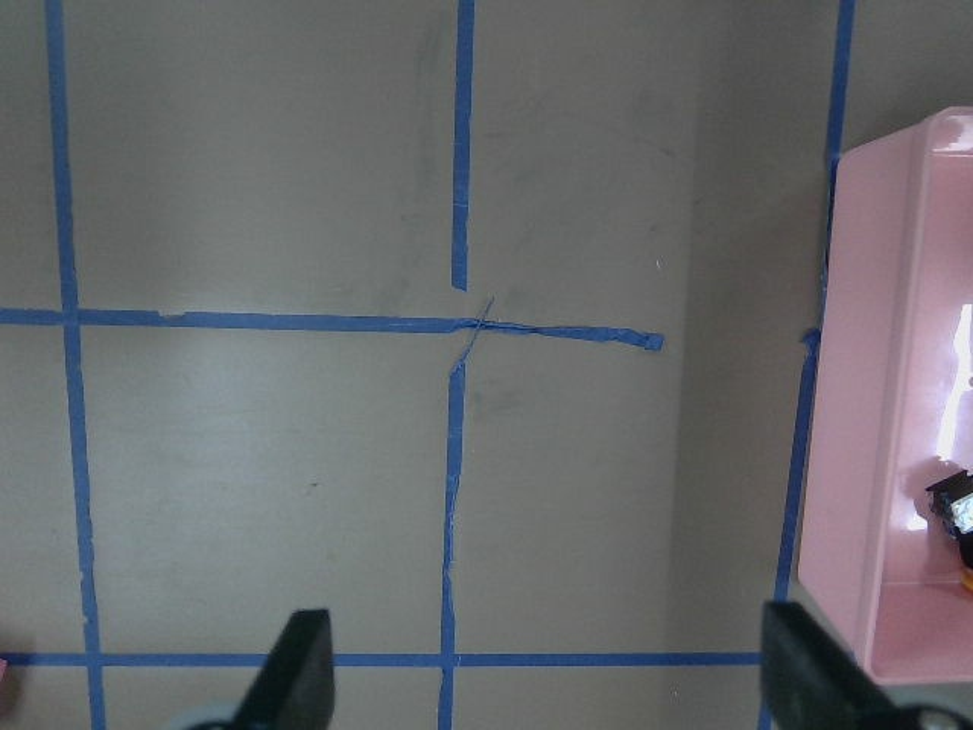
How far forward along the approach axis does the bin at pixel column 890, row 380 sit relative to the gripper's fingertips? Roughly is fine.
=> 23 centimetres
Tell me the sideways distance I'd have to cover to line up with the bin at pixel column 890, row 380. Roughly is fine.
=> right: 21 centimetres
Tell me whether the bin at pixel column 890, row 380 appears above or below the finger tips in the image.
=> above
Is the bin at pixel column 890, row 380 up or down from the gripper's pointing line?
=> up
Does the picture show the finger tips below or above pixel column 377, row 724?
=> above
